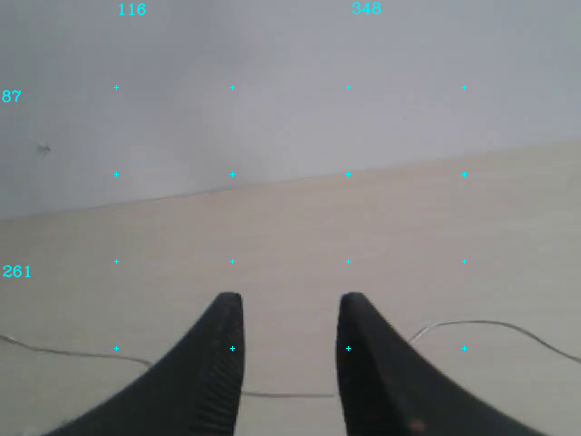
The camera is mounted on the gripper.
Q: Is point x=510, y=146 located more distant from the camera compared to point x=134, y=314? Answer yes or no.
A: Yes.
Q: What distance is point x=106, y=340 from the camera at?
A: ~50 centimetres.
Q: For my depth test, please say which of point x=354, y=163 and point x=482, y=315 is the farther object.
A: Point x=354, y=163.
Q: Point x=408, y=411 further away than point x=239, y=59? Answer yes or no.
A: No.
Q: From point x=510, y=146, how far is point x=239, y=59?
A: ~40 centimetres.
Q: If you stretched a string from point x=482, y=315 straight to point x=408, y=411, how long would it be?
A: ~41 centimetres.
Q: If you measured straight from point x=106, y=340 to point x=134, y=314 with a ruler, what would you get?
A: ~4 centimetres.
